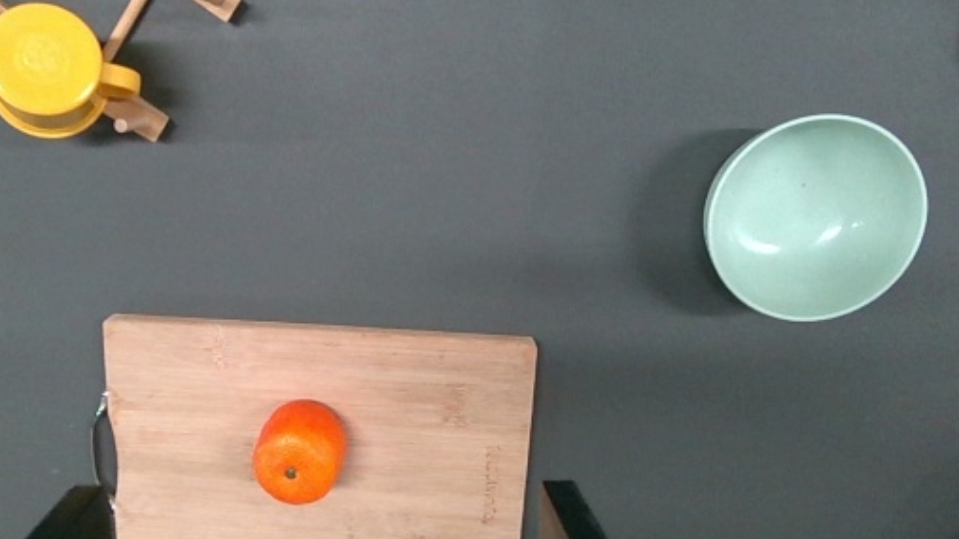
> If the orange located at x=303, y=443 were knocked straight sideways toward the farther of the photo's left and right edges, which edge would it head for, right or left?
right
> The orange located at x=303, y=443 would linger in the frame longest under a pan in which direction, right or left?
left
